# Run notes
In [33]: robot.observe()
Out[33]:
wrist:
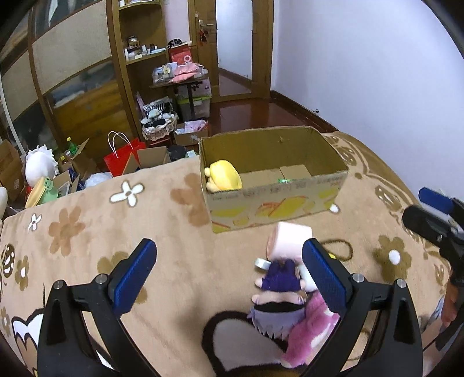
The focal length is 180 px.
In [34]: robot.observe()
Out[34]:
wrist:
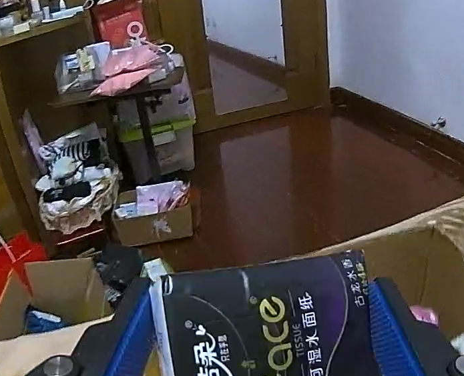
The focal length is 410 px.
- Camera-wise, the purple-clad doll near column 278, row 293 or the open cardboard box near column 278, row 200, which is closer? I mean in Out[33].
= purple-clad doll
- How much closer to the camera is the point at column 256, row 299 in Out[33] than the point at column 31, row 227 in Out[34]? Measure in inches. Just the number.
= 40.2
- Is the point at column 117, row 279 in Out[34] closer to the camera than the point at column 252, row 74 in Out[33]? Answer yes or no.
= Yes.
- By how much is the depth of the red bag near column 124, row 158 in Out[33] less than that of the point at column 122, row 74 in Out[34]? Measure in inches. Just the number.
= 11.7
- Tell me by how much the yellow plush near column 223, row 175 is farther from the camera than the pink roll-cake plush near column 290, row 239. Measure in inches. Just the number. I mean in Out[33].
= 3.2
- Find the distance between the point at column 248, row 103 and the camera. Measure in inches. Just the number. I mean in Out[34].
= 82.6
